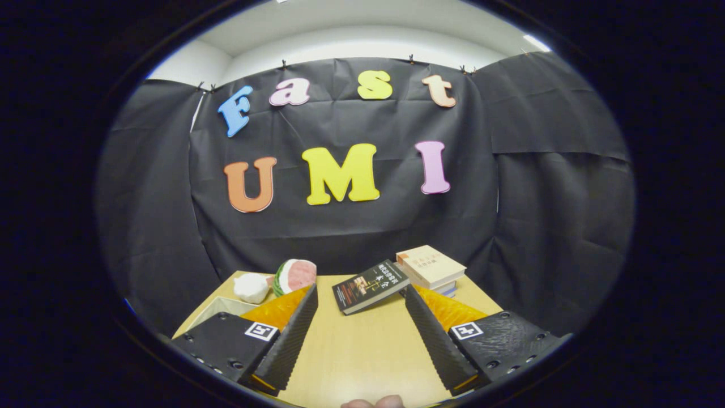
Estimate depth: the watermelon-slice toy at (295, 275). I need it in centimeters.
57.4 centimeters

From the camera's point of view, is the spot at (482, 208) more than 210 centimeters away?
no

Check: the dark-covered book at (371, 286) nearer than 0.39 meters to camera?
no

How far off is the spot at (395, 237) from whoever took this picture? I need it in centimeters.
89.6 centimeters

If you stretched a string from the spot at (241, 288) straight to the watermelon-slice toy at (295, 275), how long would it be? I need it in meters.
0.237 meters

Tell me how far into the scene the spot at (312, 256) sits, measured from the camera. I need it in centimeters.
86.1 centimeters

